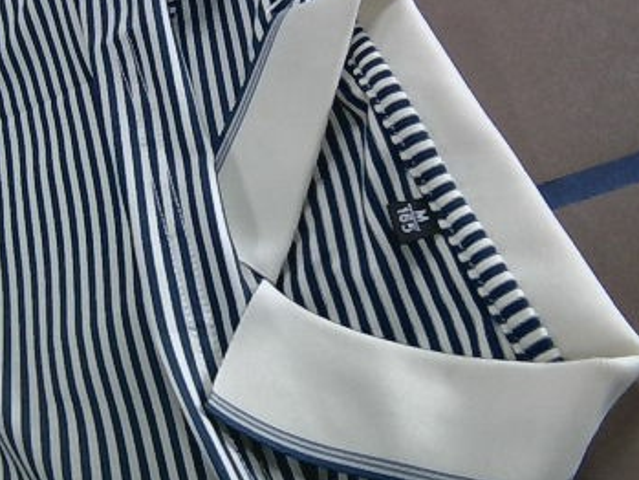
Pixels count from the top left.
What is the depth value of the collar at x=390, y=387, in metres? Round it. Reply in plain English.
The estimated depth of the collar at x=390, y=387 from the camera is 0.25 m.
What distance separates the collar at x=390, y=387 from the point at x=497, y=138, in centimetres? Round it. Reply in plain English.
The distance of the collar at x=390, y=387 from the point at x=497, y=138 is about 9 cm.
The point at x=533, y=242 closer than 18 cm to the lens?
No
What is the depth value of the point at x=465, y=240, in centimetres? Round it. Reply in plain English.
The point at x=465, y=240 is at a depth of 27 cm.
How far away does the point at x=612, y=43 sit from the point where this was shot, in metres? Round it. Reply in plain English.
The point at x=612, y=43 is at a depth of 0.29 m.
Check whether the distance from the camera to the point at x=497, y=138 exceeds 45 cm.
No
